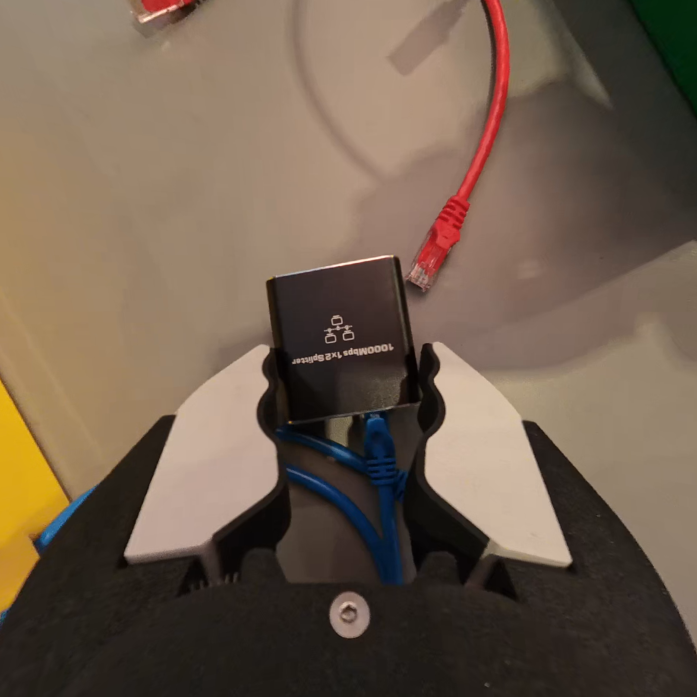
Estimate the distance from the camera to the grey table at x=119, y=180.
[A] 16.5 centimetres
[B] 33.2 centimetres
A

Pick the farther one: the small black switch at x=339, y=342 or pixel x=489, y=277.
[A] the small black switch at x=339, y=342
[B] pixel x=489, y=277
B

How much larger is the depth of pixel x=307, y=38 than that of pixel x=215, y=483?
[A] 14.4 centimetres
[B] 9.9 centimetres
B

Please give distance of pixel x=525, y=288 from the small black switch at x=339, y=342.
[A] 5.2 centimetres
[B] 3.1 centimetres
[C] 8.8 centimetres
C

